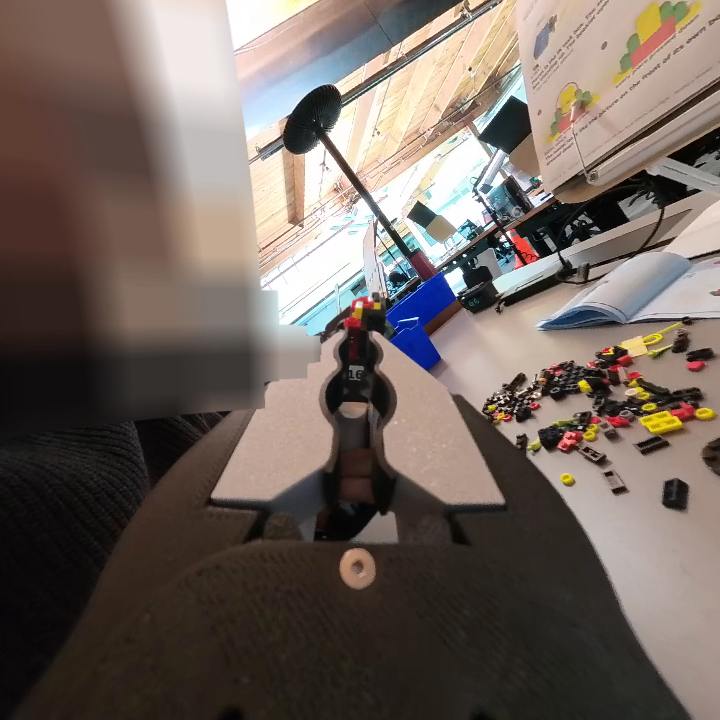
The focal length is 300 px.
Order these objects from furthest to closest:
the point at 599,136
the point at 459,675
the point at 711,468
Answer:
the point at 599,136
the point at 711,468
the point at 459,675

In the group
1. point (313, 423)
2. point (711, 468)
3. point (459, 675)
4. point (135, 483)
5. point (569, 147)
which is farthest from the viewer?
point (569, 147)

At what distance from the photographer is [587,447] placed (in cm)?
22.2

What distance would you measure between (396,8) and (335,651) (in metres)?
3.747

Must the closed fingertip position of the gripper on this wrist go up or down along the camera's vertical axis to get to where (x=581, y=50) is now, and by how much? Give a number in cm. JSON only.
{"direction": "up", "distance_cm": 33.4}

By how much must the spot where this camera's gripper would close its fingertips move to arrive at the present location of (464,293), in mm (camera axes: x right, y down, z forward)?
(290, -171, 683)

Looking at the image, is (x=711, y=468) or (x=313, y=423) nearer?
(x=313, y=423)

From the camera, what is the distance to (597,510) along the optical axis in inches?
7.28

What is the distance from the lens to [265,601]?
0.046 m

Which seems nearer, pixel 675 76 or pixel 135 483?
pixel 135 483

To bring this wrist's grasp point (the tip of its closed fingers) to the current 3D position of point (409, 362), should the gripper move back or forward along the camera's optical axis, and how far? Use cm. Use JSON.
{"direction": "back", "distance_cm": 4.4}

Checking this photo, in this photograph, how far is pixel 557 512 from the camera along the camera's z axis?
6.2cm

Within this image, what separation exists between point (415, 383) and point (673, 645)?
0.512 feet

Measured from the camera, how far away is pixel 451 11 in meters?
4.092

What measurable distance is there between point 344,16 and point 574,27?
2.995 meters

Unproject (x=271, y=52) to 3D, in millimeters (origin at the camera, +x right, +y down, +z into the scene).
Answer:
(-641, -2231, 2193)

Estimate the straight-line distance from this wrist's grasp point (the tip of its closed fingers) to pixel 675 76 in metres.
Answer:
0.389

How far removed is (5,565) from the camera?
13.5cm

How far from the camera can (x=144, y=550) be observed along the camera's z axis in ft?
0.182

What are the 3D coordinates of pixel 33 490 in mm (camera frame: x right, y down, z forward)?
(-170, 68, 158)

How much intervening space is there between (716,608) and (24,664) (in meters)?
0.286

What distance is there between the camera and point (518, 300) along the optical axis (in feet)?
2.068

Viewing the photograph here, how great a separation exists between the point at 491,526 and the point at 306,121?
208.3 cm

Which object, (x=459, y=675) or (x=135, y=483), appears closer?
(x=459, y=675)

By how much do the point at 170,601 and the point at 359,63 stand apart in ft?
11.326

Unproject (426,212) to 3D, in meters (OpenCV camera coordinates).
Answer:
(0.624, -1.384, 2.833)

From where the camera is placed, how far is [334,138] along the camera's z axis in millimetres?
4892
